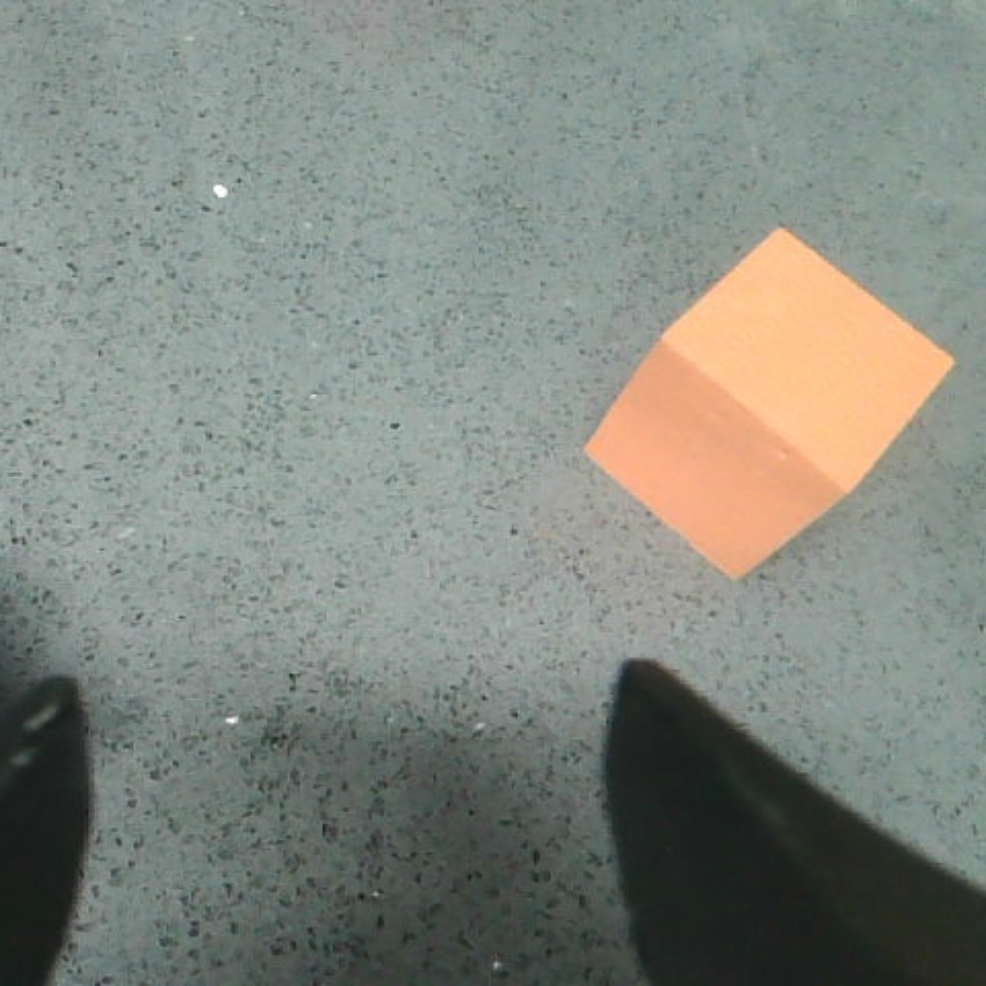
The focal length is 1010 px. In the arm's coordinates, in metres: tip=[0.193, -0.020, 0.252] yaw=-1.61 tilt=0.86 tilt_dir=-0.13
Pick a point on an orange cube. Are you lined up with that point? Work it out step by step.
Orange cube: pixel (773, 395)
Going straight down, the gripper lands at: (305, 893)
Error right in the image ≈ 0.117 m
Error up in the image ≈ 0.112 m
Image right, in the arm's axes = (cos(yaw), sin(yaw)) = (cos(-1.61), sin(-1.61)) = (-0.039, -0.999)
Image up, in the arm's axes = (-sin(yaw), cos(yaw)) = (0.999, -0.039)
Move = error right × image right + error up × image up = 0.117 × (-0.039, -0.999) + 0.112 × (0.999, -0.039) = (0.107, -0.121) m
New position = tip + move = (0.193, -0.020) + (0.107, -0.121) = (0.300, -0.141) m
Length of the move = √(0.107² + (-0.121)²) = 0.162 m
Lined up (within 0.02 m)? 0.162 ≥ 0.02, so no
